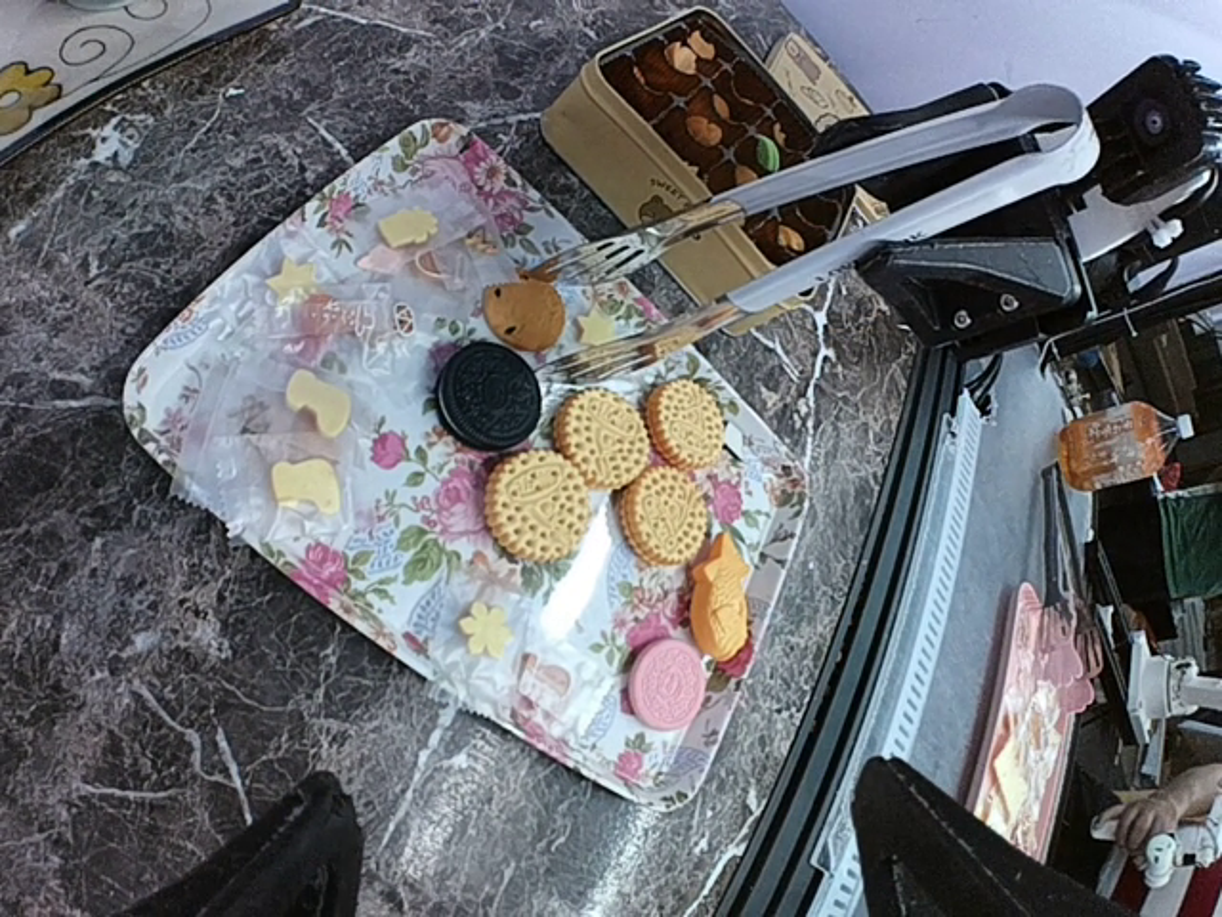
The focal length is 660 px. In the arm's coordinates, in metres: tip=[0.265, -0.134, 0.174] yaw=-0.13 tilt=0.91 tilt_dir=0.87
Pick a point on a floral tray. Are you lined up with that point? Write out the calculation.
Floral tray: at (422, 535)
Going straight down, the gripper lands at: (357, 719)
Offset right in the picture ≈ 0.022 m
Offset up in the picture ≈ 0.072 m
Picture right, in the arm's axes = (cos(yaw), sin(yaw)) = (cos(-0.13), sin(-0.13)) = (0.992, -0.130)
Picture up, in the arm's axes = (-sin(yaw), cos(yaw)) = (0.130, 0.992)
Move = offset right × picture right + offset up × picture up = 0.022 × (0.992, -0.130) + 0.072 × (0.130, 0.992) = (0.031, 0.069) m
New position = tip + move = (0.265, -0.134) + (0.031, 0.069) = (0.296, -0.065) m
Length of the move = √(0.031² + 0.069²) = 0.076 m
Lined up (within 0.02 m)? 0.076 ≥ 0.02, so no
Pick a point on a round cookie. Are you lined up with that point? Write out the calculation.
Round cookie: at (600, 430)
Going straight down, the gripper lands at: (357, 719)
Offset right in the picture ≈ 0.097 m
Offset up in the picture ≈ 0.127 m
Picture right, in the arm's axes = (cos(yaw), sin(yaw)) = (cos(-0.13), sin(-0.13)) = (0.992, -0.130)
Picture up, in the arm's axes = (-sin(yaw), cos(yaw)) = (0.130, 0.992)
Move = offset right × picture right + offset up × picture up = 0.097 × (0.992, -0.130) + 0.127 × (0.130, 0.992) = (0.113, 0.113) m
New position = tip + move = (0.265, -0.134) + (0.113, 0.113) = (0.378, -0.021) m
Length of the move = √(0.113² + 0.113²) = 0.160 m
Lined up (within 0.02 m)? 0.160 ≥ 0.02, so no
